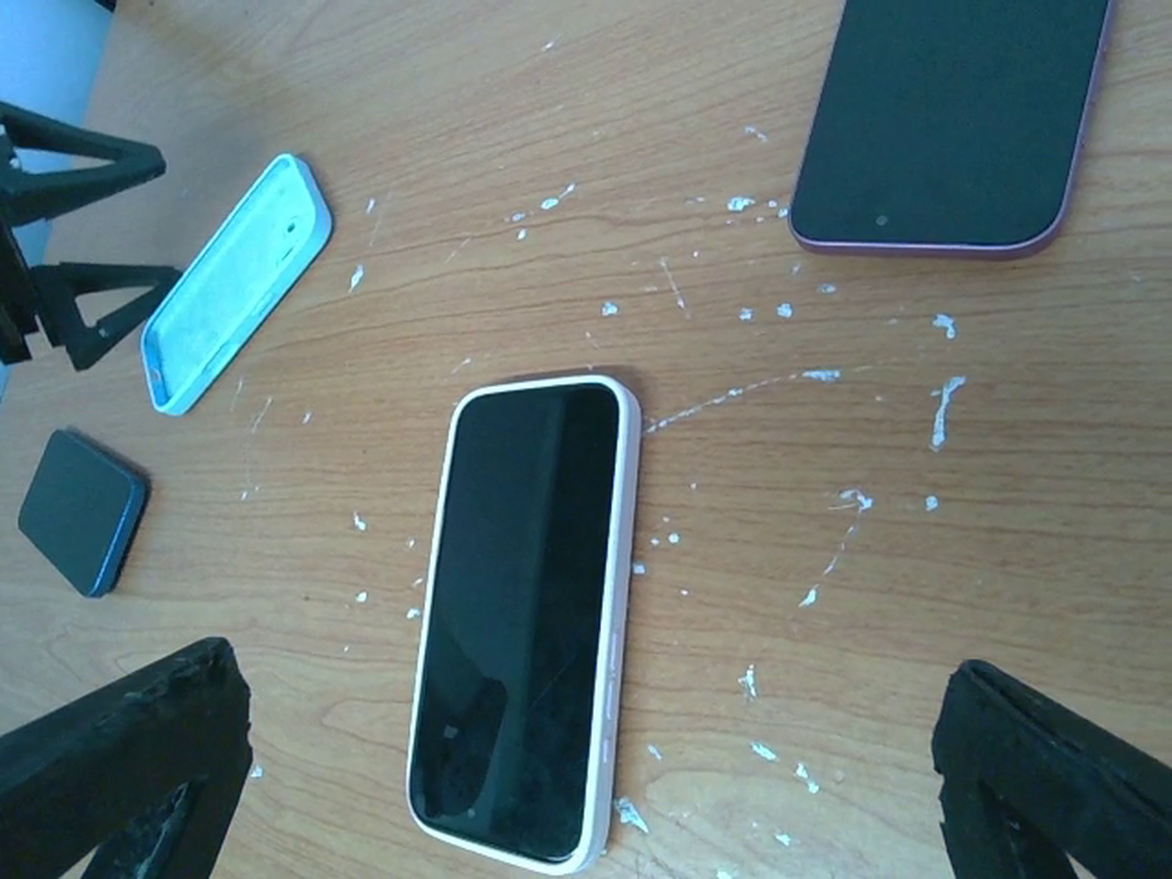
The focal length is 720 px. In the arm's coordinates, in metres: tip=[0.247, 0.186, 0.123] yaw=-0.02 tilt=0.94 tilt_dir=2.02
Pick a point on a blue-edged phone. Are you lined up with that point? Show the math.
Blue-edged phone: at (83, 508)
Going straight down, the gripper lands at: (832, 674)
Error right in the picture ≈ -0.423 m
Error up in the picture ≈ 0.094 m
Picture right, in the arm's axes = (cos(yaw), sin(yaw)) = (cos(-0.02), sin(-0.02)) = (1.000, -0.020)
Picture up, in the arm's axes = (-sin(yaw), cos(yaw)) = (0.020, 1.000)
Move = error right * picture right + error up * picture up = -0.423 * (1.000, -0.020) + 0.094 * (0.020, 1.000) = (-0.421, 0.102) m
Target = tip + move = (0.247, 0.186) + (-0.421, 0.102) = (-0.174, 0.288) m
Distance to move = sqrt((-0.421)^2 + 0.102^2) = 0.433 m
Lined up (within 0.02 m)? 0.433 >= 0.02, so no
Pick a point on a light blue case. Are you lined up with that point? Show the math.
Light blue case: at (275, 233)
Going straight down, the gripper lands at: (832, 674)
Error right in the picture ≈ -0.270 m
Error up in the picture ≈ 0.229 m
Picture right, in the arm's axes = (cos(yaw), sin(yaw)) = (cos(-0.02), sin(-0.02)) = (1.000, -0.020)
Picture up, in the arm's axes = (-sin(yaw), cos(yaw)) = (0.020, 1.000)
Move = error right * picture right + error up * picture up = -0.270 * (1.000, -0.020) + 0.229 * (0.020, 1.000) = (-0.265, 0.234) m
Target = tip + move = (0.247, 0.186) + (-0.265, 0.234) = (-0.018, 0.420) m
Distance to move = sqrt((-0.265)^2 + 0.234^2) = 0.354 m
Lined up (within 0.02 m)? 0.354 >= 0.02, so no
